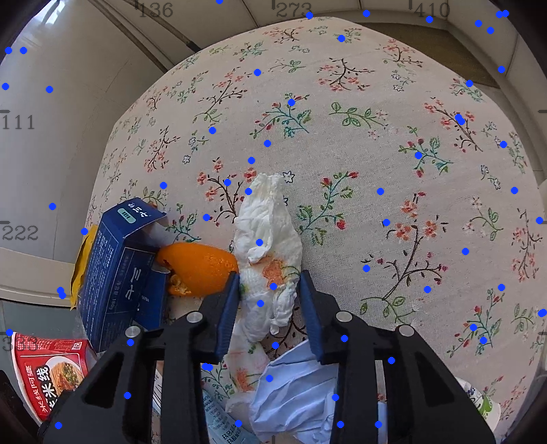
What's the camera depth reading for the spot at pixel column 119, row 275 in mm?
roughly 121 mm
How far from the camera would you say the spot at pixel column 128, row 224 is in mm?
roughly 129 mm
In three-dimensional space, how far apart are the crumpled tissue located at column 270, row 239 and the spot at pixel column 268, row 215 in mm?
roughly 13 mm
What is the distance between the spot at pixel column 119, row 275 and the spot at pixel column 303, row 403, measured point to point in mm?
roughly 141 mm
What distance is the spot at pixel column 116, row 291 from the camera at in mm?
roughly 120 mm
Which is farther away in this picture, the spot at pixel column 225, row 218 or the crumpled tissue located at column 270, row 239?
the spot at pixel column 225, row 218
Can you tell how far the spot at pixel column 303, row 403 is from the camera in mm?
roughly 70 mm
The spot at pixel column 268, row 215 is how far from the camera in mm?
roughly 112 mm
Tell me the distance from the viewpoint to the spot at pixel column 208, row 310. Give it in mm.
roughly 85 mm
